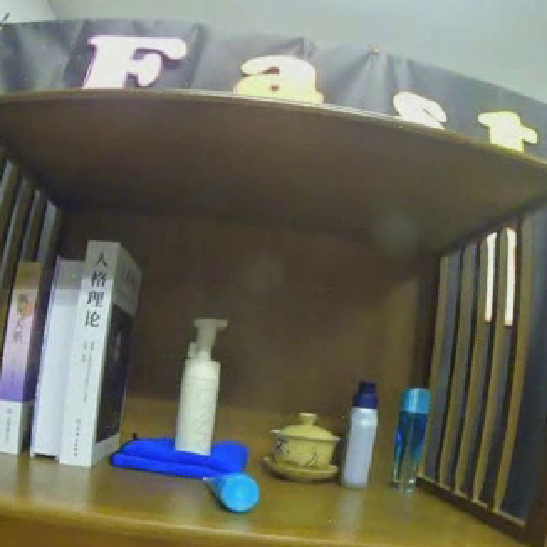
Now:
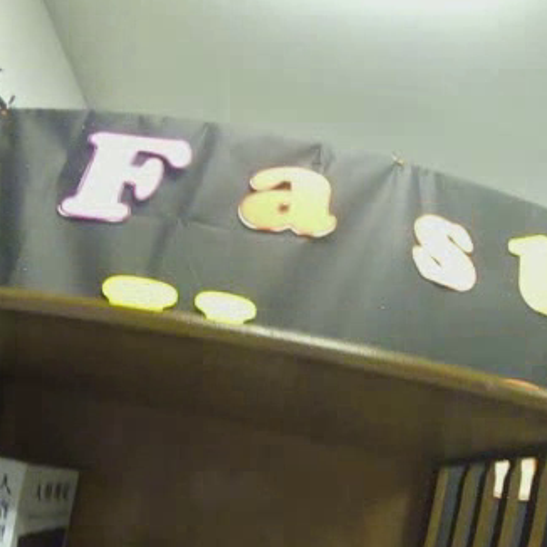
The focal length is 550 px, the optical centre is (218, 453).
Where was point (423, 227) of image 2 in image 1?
[401, 101]
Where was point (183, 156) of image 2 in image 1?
[179, 50]
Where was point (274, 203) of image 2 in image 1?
[265, 84]
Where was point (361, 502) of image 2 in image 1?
[379, 291]
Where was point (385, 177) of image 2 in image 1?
[363, 63]
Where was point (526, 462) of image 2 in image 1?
[507, 233]
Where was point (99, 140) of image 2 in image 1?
[99, 41]
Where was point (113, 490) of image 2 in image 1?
[172, 286]
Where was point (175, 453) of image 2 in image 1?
[221, 257]
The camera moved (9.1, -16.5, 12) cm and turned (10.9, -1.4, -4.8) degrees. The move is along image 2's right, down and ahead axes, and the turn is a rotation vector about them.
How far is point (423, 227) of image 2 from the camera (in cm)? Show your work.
Same point in image 1: (401, 101)
Lens distortion: too large to triangulate
Depth ≈ 105.9 cm
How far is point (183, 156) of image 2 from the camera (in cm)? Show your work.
Same point in image 1: (179, 50)
Lens distortion: too large to triangulate
Depth ≈ 105.9 cm
